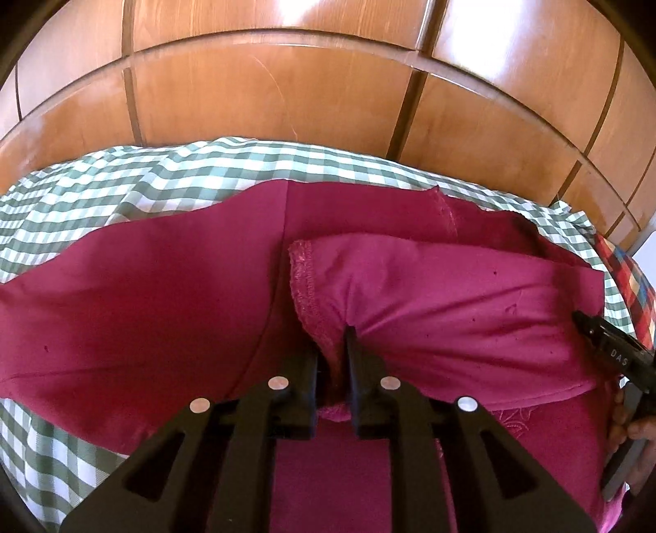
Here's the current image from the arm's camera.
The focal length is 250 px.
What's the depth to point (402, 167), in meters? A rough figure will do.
Approx. 0.26 m
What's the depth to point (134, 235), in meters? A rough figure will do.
Approx. 0.14 m
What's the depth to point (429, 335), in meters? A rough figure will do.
Approx. 0.13 m
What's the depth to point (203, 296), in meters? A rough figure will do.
Approx. 0.12 m
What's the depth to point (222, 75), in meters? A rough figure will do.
Approx. 0.22 m
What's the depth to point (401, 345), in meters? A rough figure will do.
Approx. 0.12 m
